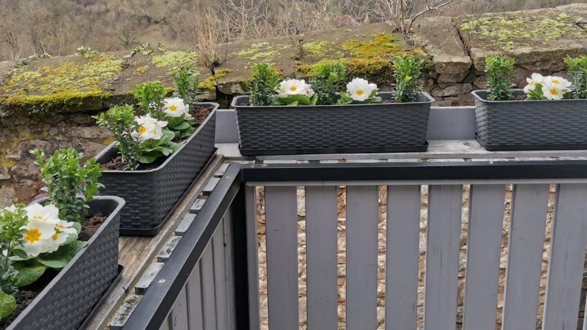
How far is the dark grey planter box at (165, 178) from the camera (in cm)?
128.3
